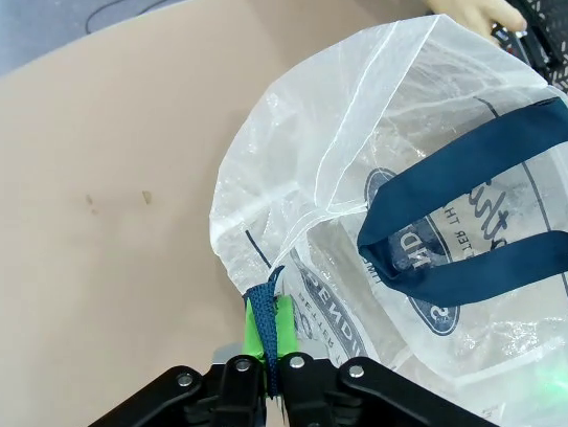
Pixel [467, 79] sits 188 mm from the camera.
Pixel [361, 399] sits 93 mm from the camera.
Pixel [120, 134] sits 347 mm from the camera.
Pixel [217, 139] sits 367 mm from the camera.
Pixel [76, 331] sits 333 mm from the camera.
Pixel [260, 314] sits 128 mm from the camera.
